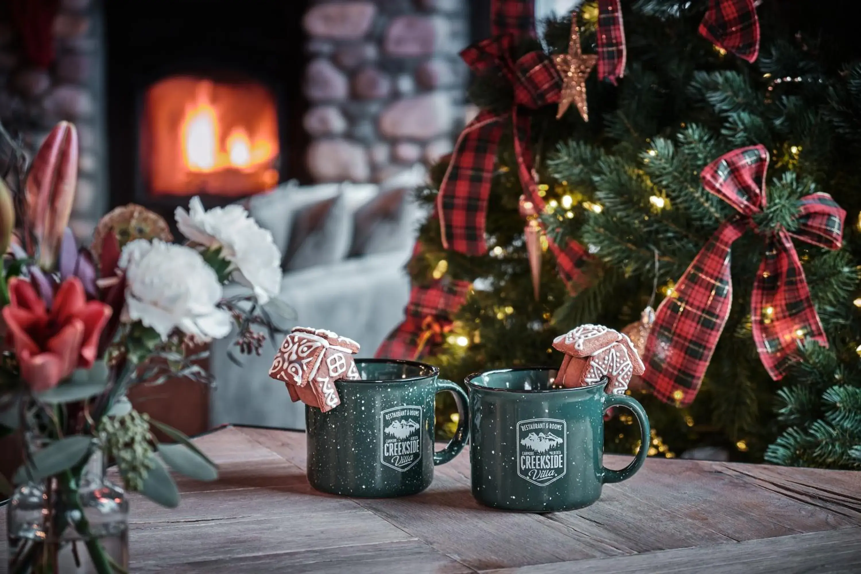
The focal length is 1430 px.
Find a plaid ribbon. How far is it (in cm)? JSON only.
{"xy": [713, 285], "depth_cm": 177.8}
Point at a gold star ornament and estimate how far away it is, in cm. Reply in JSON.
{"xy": [574, 73], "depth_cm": 190.1}
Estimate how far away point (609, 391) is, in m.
1.51
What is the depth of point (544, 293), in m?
2.12
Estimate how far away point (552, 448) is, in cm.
145.7
